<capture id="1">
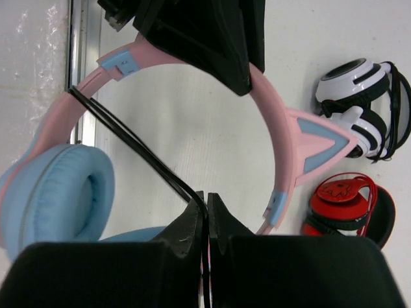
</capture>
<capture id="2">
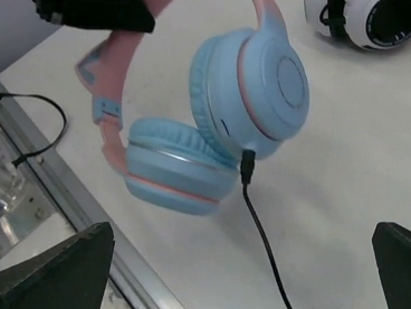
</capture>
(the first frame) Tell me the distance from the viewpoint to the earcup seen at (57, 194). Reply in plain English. That's 145 mm.
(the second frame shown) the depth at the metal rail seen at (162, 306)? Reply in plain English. The depth is 425 mm.
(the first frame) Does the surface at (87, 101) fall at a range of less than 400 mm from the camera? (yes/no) Yes
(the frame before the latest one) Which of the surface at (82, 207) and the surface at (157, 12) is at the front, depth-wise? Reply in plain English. The surface at (157, 12) is closer.
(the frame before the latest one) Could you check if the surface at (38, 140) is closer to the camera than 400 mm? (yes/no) Yes
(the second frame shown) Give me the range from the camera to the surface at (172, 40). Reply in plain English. The surface at (172, 40) sits about 648 mm away.
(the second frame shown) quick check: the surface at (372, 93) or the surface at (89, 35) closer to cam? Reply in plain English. The nearer one is the surface at (372, 93).
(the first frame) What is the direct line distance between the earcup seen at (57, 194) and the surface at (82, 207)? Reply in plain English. Just about 33 mm.
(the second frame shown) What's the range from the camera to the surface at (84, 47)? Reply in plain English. I'd say 713 mm.
